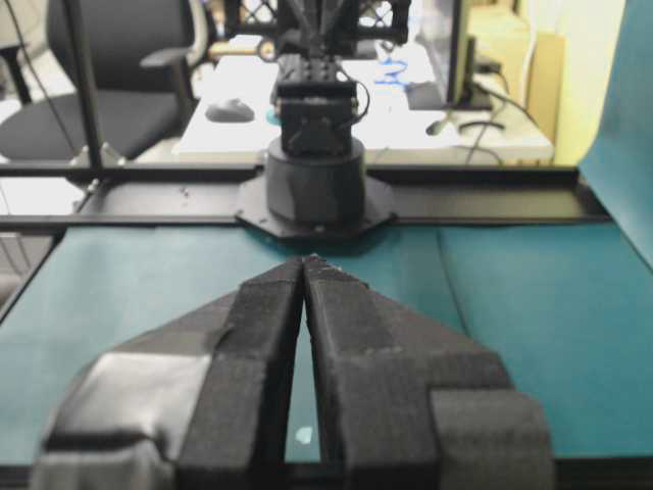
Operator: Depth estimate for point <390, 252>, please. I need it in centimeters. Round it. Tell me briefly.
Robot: Roughly 77 centimeters.
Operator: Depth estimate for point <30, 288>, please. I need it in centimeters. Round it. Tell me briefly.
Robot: Roughly 70 centimeters.
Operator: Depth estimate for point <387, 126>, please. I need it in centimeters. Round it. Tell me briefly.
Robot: Roughly 127 centimeters.
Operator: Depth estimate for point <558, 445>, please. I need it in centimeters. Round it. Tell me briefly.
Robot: Roughly 51 centimeters.
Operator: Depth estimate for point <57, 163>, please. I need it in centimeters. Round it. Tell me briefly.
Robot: Roughly 97 centimeters.
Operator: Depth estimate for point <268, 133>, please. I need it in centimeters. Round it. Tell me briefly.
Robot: Roughly 132 centimeters.
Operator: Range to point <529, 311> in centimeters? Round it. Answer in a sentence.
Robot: The depth is 67 centimeters.
